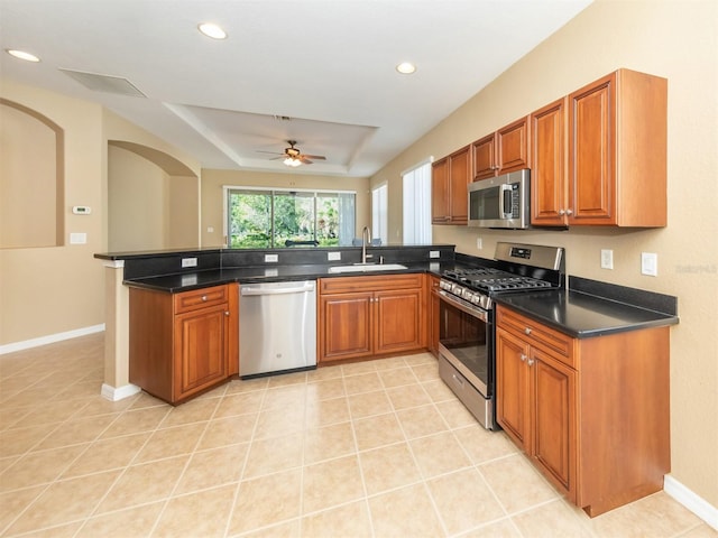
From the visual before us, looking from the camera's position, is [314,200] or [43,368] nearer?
[43,368]

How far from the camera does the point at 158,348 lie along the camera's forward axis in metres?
2.23

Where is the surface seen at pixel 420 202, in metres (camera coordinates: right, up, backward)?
(0.93, 1.02, -4.68)

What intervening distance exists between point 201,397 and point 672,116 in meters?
3.33

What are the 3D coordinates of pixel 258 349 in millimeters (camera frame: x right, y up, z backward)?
(-860, -687, -2633)

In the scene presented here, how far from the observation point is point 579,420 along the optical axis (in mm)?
1296

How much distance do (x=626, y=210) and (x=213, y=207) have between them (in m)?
7.35

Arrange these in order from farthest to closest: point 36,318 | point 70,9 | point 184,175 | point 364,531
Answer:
point 184,175 > point 36,318 > point 70,9 > point 364,531

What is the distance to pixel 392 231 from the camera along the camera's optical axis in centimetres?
602

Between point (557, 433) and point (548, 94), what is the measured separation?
7.10ft

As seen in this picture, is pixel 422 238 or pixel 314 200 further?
pixel 314 200

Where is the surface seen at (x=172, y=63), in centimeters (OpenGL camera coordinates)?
(-156, 172, -256)

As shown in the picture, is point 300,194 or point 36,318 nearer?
point 36,318

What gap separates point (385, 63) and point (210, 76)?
5.19ft

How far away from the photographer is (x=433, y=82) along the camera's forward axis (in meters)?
2.81

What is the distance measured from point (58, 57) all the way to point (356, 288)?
316cm

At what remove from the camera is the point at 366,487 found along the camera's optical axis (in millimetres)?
1538

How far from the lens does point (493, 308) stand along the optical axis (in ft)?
6.16

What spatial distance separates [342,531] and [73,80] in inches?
172

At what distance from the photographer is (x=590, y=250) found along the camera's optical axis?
1912mm

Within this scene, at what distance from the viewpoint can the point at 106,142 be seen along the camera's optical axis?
378 cm

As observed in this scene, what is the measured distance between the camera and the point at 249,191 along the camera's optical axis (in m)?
7.30

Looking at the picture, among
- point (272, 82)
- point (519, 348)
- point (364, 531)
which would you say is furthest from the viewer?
point (272, 82)
